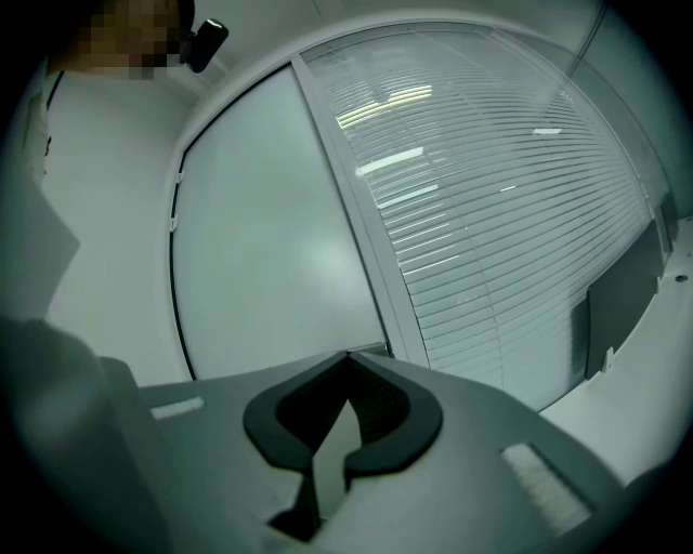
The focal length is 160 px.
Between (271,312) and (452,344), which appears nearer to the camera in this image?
(452,344)

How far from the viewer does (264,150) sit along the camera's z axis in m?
0.40

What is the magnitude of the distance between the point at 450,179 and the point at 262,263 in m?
0.46

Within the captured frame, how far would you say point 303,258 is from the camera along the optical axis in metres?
0.35

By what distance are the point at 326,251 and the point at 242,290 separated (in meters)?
0.26

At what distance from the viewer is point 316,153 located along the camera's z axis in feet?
1.15

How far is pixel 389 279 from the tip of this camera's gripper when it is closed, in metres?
0.20

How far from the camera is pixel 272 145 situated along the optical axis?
392 millimetres

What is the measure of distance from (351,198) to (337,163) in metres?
0.10

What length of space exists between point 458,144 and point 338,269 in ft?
1.25

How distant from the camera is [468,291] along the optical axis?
255mm

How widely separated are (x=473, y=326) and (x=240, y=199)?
25.72 inches

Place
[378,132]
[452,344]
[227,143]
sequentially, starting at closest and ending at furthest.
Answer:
1. [452,344]
2. [378,132]
3. [227,143]

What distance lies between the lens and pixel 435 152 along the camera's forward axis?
270 millimetres

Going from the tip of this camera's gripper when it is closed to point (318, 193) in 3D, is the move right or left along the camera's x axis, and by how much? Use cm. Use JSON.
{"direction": "left", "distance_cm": 6.0}

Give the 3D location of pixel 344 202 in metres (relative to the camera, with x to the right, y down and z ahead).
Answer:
(-0.007, -0.141, 0.306)

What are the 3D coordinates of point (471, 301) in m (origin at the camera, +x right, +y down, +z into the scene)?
(0.222, 0.049, 0.253)

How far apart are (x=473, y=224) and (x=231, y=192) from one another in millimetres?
655

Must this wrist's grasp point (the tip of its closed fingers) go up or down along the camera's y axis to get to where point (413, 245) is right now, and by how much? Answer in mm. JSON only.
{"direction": "up", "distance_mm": 106}

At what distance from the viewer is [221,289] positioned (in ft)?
1.36

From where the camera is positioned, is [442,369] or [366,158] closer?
[442,369]

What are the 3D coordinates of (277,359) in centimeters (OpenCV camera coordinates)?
(-17.4, 21.0, 35.6)

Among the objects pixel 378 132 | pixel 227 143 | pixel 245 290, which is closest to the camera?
pixel 378 132

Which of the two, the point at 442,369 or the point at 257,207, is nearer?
the point at 442,369

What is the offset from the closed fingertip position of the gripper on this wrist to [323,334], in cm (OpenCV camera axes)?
(-4.6, 7.4, 22.3)

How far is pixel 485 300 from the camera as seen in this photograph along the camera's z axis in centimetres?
24.6

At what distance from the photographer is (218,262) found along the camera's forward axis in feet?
1.39
